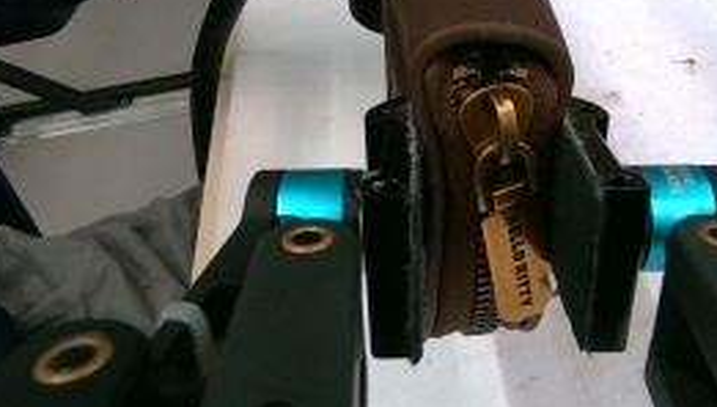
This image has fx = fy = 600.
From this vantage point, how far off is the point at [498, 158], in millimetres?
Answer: 92 millimetres.
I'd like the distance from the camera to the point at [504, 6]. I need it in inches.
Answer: 3.6 inches.
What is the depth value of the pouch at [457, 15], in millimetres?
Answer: 91 millimetres.
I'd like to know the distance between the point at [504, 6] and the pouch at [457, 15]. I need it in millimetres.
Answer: 8 millimetres.
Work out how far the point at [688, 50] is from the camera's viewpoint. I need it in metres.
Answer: 0.306 metres.
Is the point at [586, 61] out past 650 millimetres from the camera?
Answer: No.
